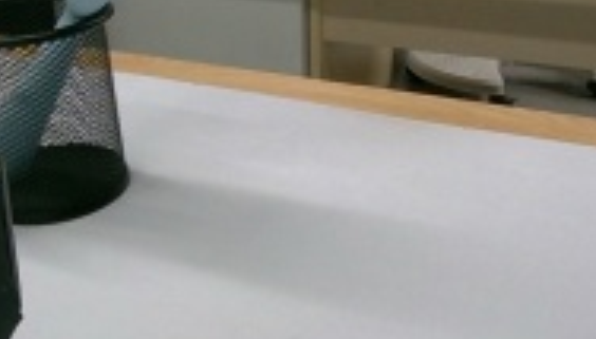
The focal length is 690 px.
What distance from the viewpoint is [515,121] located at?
1.625 ft

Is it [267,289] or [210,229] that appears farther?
[210,229]

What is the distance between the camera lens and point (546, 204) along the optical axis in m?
0.351

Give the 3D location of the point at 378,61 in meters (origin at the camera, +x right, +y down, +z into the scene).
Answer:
(0.230, -0.310, 1.976)

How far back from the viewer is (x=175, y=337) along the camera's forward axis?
0.875 feet

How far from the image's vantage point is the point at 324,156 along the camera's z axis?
1.325ft

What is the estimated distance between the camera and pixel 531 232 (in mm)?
328

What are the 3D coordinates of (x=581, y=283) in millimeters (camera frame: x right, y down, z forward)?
(118, 47, 293)

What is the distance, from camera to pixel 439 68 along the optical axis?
2.031m

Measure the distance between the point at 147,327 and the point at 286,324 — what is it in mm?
55

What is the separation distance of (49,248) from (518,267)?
21.4 cm

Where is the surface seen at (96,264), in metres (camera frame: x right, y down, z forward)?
(-0.091, 0.043, 0.310)

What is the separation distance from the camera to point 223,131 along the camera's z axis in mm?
441

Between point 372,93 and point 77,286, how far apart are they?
0.317m

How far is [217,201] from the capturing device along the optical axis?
14.21 inches

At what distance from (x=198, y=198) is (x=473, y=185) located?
0.146m

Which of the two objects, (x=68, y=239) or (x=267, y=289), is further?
(x=68, y=239)

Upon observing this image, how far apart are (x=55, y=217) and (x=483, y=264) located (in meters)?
0.206

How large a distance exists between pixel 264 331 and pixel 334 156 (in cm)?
15.5

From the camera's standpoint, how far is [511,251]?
0.316 m
